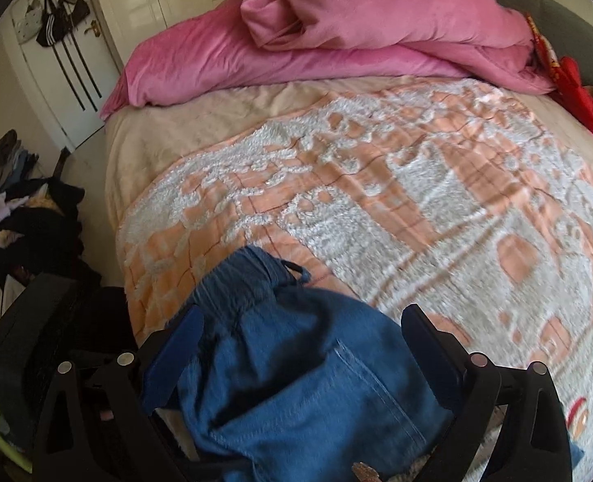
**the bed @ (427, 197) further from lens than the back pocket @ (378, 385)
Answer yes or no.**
yes

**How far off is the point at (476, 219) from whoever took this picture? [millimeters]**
188 millimeters

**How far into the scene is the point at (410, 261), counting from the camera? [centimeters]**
18.2 centimeters

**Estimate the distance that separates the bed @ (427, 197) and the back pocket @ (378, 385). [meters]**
0.169 meters

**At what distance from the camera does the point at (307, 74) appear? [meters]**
0.375 meters

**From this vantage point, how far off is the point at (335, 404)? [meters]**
0.116 meters

